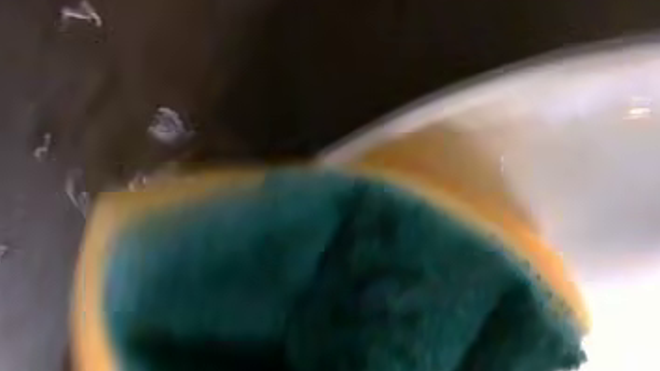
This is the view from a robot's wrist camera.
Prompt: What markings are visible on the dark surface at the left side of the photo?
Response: Small, irregular whitish marks are scattered across the dark surface.

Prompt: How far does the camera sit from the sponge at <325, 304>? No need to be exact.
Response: 8 centimetres

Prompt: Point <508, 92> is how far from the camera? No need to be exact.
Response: 10 centimetres

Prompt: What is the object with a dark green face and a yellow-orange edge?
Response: It appears to be a cleaning sponge with a green scouring side.

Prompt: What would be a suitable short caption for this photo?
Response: A sponge against a white plate

